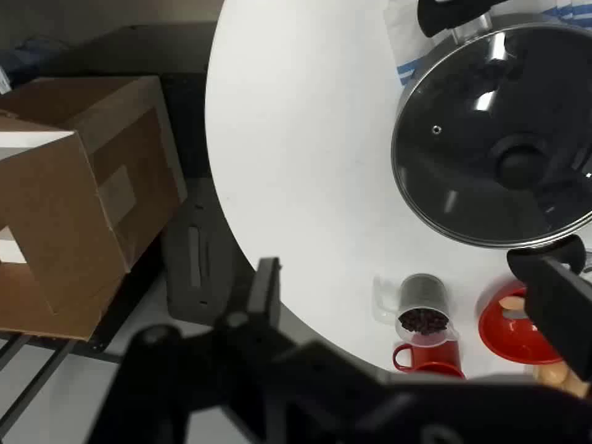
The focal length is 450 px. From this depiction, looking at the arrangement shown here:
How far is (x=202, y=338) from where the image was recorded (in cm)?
11.7

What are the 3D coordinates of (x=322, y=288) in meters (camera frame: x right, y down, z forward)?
(0.046, 0.116, 0.780)

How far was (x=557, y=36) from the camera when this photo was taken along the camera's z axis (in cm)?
39.2

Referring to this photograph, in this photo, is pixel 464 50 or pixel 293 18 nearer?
pixel 464 50

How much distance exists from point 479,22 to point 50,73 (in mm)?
1387

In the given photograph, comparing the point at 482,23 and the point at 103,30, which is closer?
the point at 482,23

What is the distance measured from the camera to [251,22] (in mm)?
559

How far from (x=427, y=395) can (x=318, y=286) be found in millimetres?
692

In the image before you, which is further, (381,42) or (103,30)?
(103,30)

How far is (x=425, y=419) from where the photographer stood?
3.02 inches

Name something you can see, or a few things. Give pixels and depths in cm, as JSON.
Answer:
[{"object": "lid", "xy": [463, 192], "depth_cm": 48.9}]

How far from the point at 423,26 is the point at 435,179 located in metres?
0.157

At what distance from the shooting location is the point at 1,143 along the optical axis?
2.532 feet

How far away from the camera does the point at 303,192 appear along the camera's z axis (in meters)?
0.678

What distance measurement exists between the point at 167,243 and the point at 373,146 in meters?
0.972

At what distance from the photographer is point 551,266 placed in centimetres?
14.2

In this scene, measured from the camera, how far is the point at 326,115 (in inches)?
23.73

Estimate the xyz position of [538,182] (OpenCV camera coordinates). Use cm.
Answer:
(23.3, -3.8, 42.6)
